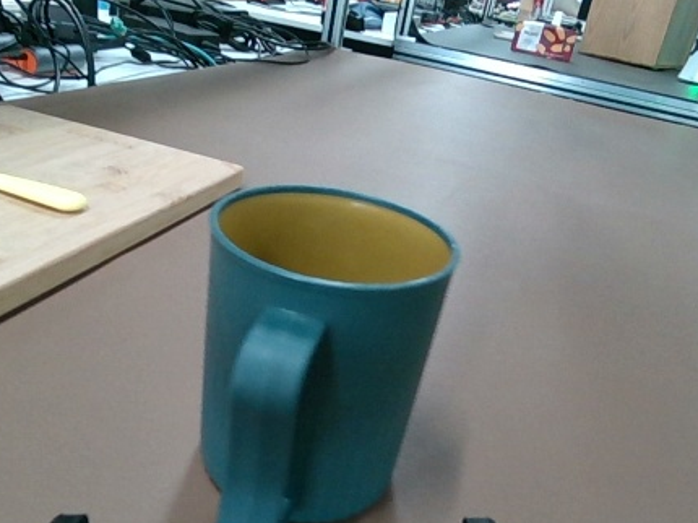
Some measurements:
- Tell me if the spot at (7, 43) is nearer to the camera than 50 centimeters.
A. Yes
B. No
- B.
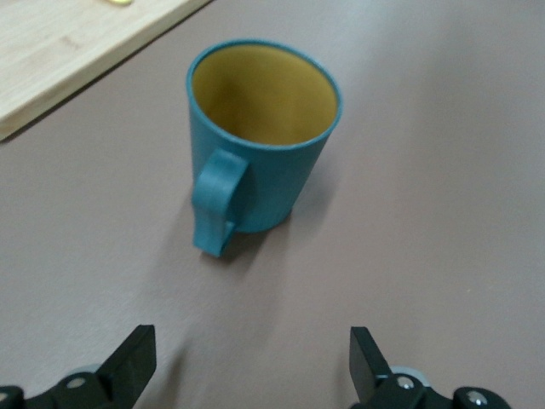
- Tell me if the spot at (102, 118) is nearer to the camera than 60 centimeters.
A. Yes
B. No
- A.
